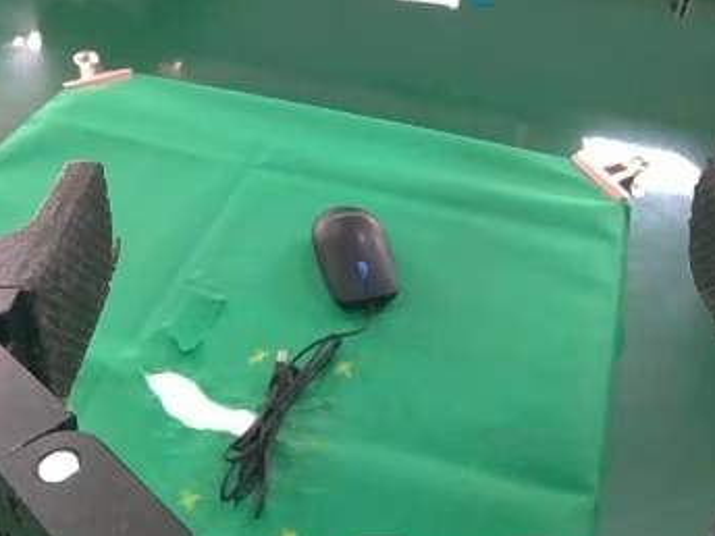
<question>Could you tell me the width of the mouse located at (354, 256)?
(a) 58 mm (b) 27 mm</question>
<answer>(a) 58 mm</answer>
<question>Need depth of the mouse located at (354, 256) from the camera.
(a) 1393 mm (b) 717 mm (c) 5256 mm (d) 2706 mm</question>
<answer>(b) 717 mm</answer>
